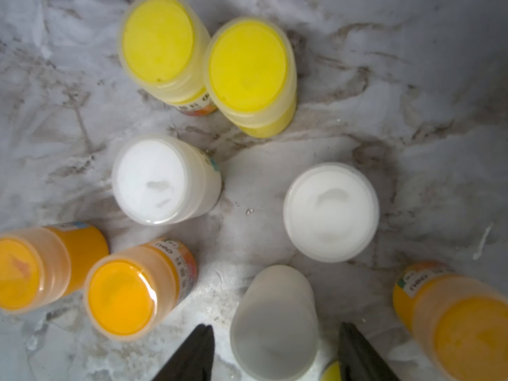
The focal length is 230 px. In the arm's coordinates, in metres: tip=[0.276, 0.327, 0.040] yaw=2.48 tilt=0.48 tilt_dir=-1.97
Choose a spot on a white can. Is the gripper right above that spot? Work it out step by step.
White can: pixel (274, 305)
Spot straight below the gripper: (277, 335)
Error right in the picture ~ 0.000 m
Error up in the picture ~ 0.015 m
Picture right, in the arm's axes = (cos(yaw), sin(yaw)) = (cos(2.48), sin(2.48)) = (-0.789, 0.614)
Picture up, in the arm's axes = (-sin(yaw), cos(yaw)) = (-0.614, -0.789)
Move = error right * picture right + error up * picture up = 0.000 * (-0.789, 0.614) + 0.015 * (-0.614, -0.789) = (-0.009, -0.012) m
Goal = tip + move = (0.276, 0.327) + (-0.009, -0.012) = (0.267, 0.315) m
Length of the move = sqrt((-0.009)**2 + (-0.012)**2) = 0.015 m
Lined up (within 0.02 m)? 0.015 < 0.02, so yes
